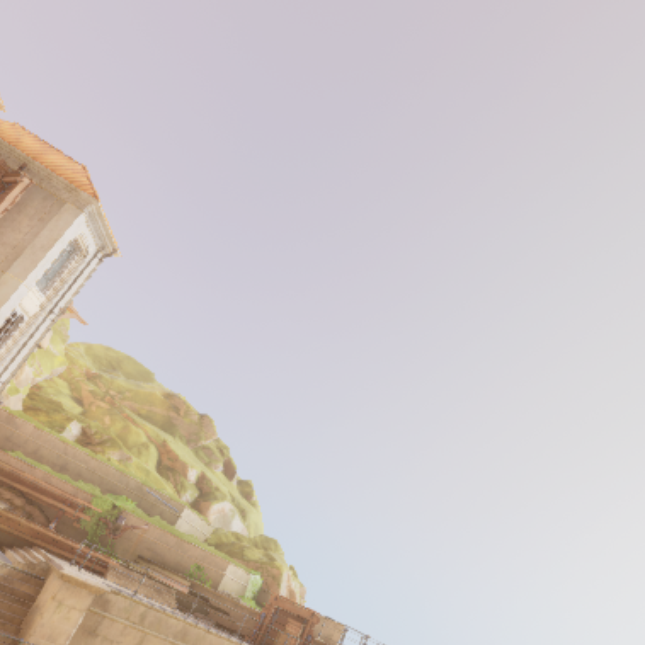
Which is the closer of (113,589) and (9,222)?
(113,589)

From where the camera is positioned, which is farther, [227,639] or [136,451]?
[136,451]

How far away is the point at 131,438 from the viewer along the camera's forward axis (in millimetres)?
34072

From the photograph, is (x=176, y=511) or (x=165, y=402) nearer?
(x=176, y=511)

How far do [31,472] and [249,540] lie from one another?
15006 millimetres

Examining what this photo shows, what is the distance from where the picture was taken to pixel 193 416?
40.2 metres

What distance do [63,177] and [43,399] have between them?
534 inches

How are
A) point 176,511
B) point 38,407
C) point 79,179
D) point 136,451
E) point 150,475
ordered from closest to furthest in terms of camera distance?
point 79,179 < point 176,511 < point 38,407 < point 150,475 < point 136,451

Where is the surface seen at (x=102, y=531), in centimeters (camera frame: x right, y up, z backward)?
(-971, -936, -2382)

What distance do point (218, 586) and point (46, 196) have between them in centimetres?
1871

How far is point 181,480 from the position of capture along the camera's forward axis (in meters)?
34.3

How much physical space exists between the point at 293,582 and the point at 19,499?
51.3 feet

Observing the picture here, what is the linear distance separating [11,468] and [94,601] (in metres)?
8.74

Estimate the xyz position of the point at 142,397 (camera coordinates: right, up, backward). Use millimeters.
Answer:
(-12839, -5523, -38902)

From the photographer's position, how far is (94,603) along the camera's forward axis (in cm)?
1629

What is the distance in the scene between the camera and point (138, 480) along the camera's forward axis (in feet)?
87.5

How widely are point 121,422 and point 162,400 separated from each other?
5.27 m

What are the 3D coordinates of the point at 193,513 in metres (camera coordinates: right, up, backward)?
(-6.87, -10.24, -28.49)

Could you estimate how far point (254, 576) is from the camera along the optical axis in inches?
1078

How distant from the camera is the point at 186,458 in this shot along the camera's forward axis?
36.0 meters

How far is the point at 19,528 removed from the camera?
66.8 ft

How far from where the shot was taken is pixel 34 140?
2516 cm

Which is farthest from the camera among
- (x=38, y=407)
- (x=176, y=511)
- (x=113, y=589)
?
(x=38, y=407)
